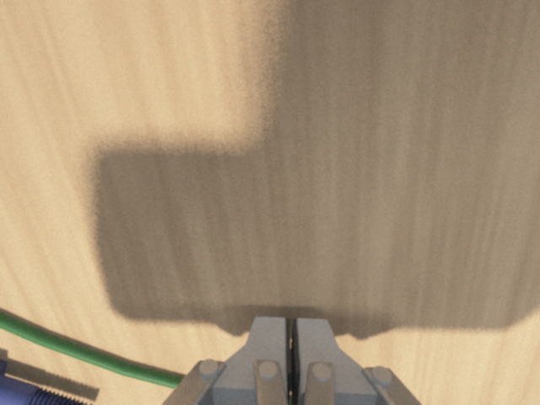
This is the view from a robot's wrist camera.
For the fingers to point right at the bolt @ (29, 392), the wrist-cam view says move down.
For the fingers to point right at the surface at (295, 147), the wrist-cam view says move up.
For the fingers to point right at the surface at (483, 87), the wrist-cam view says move up.
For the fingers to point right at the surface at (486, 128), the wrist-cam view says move up.
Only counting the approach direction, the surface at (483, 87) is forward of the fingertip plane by 0.007 m.
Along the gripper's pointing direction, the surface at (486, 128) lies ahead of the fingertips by 0.007 m.
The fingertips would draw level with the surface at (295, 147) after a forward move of 0.007 m.
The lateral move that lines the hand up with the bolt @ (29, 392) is 0.096 m left.
